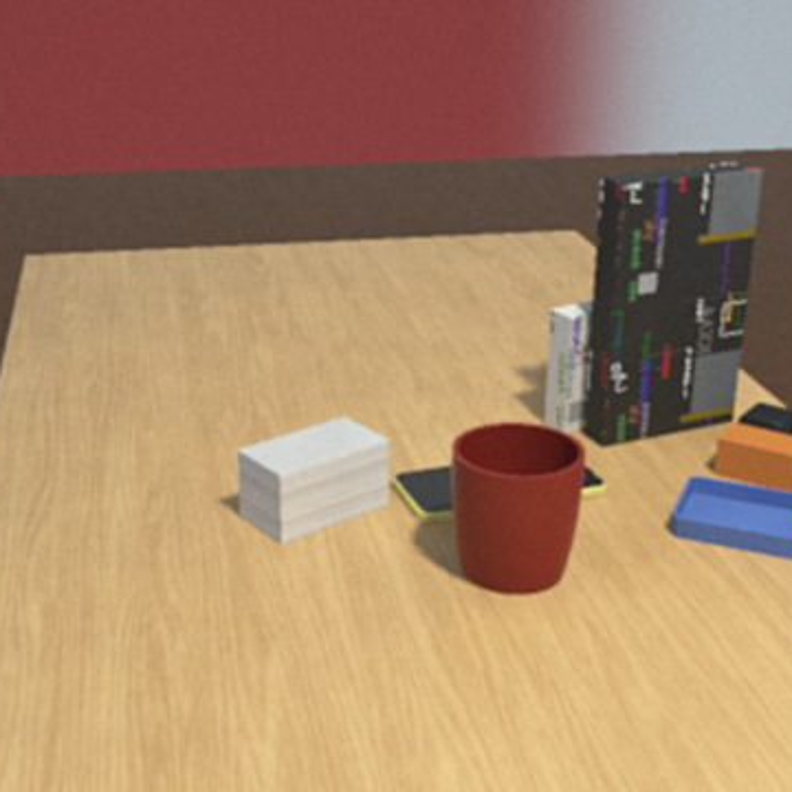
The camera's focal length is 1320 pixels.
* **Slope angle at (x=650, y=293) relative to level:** 90 degrees
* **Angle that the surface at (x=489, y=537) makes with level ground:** 85 degrees
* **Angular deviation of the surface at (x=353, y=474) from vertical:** 0 degrees
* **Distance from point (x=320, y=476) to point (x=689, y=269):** 13.3 inches
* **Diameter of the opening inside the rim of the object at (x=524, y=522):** 3.0 inches
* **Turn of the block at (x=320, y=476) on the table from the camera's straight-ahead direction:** 50 degrees
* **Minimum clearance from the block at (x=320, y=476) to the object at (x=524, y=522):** 3.1 inches
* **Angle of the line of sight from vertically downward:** 67 degrees
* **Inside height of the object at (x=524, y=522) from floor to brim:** 3.0 inches
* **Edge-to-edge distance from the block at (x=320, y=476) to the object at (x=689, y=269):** 7.7 inches
